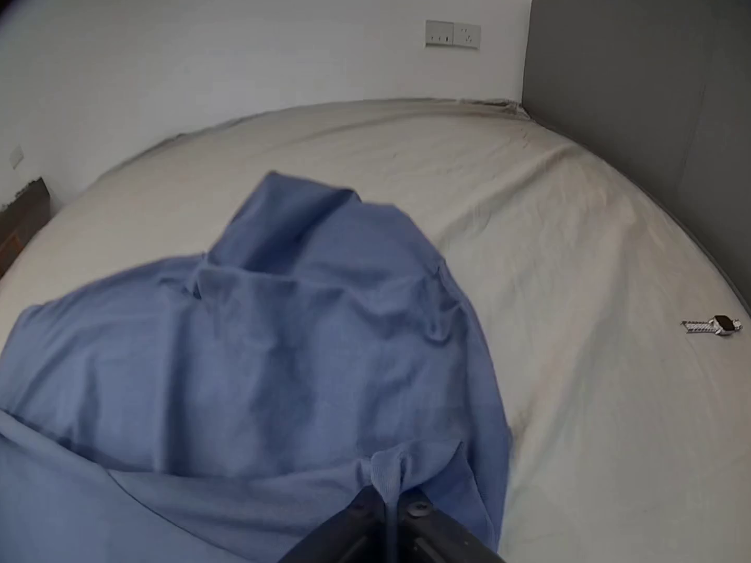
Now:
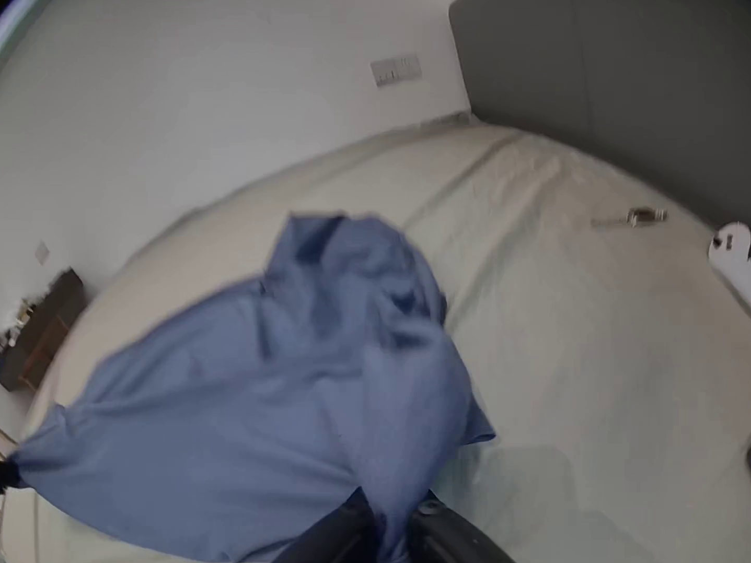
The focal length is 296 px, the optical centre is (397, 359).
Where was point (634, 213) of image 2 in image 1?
[717, 318]
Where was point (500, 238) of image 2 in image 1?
[584, 315]
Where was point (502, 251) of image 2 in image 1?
[587, 343]
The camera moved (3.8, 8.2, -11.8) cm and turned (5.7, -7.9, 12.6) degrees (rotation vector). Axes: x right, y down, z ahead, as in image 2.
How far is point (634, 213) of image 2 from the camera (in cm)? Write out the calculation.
Same point in image 1: (717, 318)
Lens distortion: too large to triangulate
Estimated depth ≈ 26.2 cm
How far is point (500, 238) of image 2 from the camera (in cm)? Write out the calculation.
Same point in image 1: (584, 315)
Lens distortion: too large to triangulate
Estimated depth ≈ 28.1 cm
